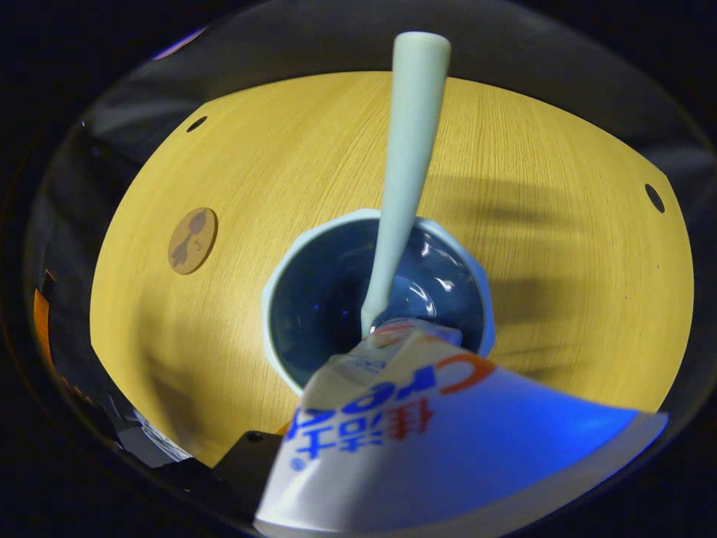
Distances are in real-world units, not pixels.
- how far apart point column 494, row 291 and point column 194, row 314
- 27.9 centimetres
- Give an estimate of the distance between point column 246, row 338 and point column 488, row 181.
- 26.3 centimetres
- If you measured straight from point column 259, row 233 to point column 266, row 273 with a ruler, what would you get?
- 4.4 centimetres
- Camera distance of point column 194, row 314?
- 20.2 centimetres
